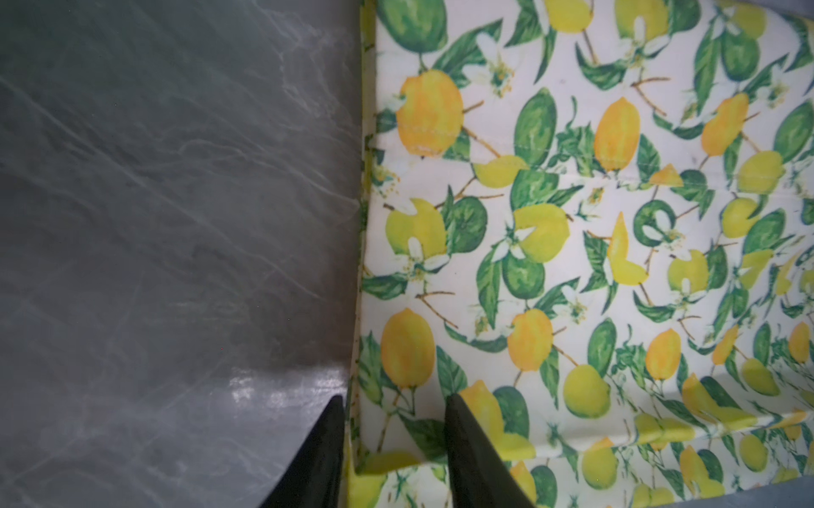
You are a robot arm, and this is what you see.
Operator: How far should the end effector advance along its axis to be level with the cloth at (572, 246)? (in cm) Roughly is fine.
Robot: Around 4cm to go.
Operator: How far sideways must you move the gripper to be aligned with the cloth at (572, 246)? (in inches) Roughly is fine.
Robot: Approximately 3in right.
